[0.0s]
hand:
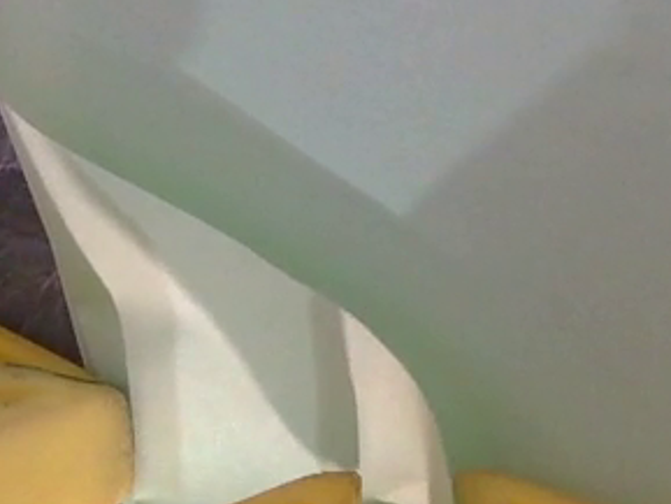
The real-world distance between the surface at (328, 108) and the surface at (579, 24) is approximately 1.1 in.
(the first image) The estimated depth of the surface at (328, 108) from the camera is 3.9 in.
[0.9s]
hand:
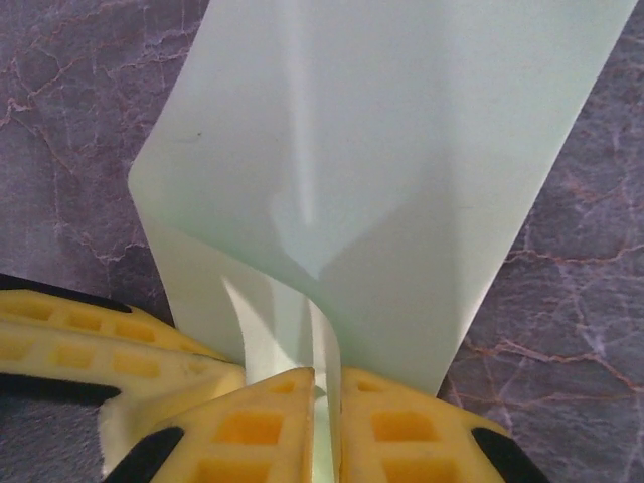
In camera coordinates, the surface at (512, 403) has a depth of 3.2 in.
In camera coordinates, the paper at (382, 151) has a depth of 3.6 in.
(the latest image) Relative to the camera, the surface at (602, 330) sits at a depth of 2.9 in.
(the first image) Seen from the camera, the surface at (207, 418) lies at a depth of 4.2 in.
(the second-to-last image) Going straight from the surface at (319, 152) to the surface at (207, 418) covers 1.3 in.
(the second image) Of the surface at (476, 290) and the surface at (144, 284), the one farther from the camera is the surface at (144, 284).
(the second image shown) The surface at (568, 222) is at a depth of 3.0 in.
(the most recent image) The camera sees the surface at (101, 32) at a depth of 5.0 in.
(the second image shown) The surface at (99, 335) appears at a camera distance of 3.5 in.
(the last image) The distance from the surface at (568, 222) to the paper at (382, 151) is 1.6 in.
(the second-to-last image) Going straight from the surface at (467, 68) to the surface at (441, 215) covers 0.6 in.
